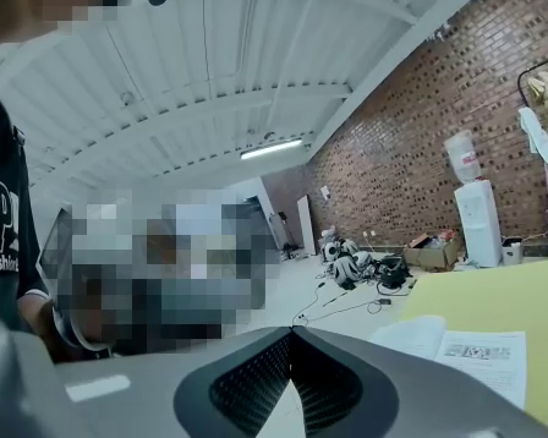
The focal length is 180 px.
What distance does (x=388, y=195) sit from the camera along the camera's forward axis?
253.5 centimetres

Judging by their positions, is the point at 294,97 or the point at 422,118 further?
the point at 294,97

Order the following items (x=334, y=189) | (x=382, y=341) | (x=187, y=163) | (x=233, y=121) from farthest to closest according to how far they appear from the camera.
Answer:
(x=334, y=189), (x=187, y=163), (x=233, y=121), (x=382, y=341)

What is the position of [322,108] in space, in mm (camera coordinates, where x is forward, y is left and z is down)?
(3137, -851, -2078)

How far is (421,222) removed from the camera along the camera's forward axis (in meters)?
2.064

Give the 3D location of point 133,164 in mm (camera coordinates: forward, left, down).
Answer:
(2647, 2273, -910)

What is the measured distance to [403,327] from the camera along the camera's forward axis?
320 millimetres

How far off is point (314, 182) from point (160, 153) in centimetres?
341.1

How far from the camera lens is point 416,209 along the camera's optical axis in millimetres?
2101

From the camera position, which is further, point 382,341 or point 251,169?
point 251,169

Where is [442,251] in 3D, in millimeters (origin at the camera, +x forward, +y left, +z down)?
(1405, -1684, 295)

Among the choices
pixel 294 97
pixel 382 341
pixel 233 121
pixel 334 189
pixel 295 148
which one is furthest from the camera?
pixel 295 148

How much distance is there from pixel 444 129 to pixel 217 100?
8.761ft

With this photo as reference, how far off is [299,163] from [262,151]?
1572mm

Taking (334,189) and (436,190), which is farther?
(334,189)

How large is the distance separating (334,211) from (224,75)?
3.359 metres

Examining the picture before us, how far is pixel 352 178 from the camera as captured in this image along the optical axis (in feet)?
10.520

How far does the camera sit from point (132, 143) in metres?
1.999

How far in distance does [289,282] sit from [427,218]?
8.698ft

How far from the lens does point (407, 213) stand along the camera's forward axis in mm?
2255

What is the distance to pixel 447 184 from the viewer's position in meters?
1.593

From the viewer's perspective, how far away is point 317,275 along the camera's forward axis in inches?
126.58

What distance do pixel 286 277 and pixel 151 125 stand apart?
361.2 cm
